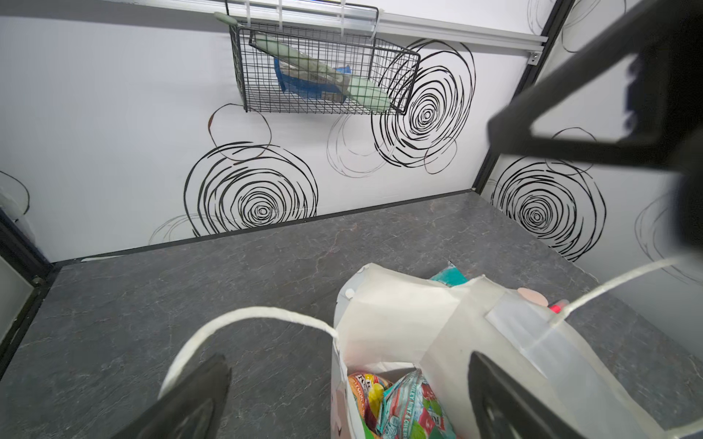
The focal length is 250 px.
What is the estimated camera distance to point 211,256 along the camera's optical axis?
531 millimetres

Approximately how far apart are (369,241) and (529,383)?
42.9 centimetres

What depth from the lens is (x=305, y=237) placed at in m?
0.603

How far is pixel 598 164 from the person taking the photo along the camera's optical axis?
0.105m

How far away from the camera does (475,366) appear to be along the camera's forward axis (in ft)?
0.291

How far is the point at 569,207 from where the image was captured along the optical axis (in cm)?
67.9

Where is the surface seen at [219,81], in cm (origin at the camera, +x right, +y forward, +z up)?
(-24.2, 45.6, 24.8)

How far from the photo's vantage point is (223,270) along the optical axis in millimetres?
508

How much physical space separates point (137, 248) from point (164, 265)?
0.109m

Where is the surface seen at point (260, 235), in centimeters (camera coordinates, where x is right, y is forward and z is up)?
(-21.5, 59.2, -2.8)

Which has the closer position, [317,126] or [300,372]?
[300,372]

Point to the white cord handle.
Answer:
[247,315]

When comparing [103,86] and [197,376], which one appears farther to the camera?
[103,86]

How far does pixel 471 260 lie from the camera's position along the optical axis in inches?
24.03

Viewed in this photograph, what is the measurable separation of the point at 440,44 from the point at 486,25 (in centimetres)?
12.1

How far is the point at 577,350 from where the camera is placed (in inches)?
7.04

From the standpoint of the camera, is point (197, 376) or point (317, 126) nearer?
point (197, 376)

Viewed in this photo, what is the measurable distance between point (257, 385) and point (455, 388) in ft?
0.899
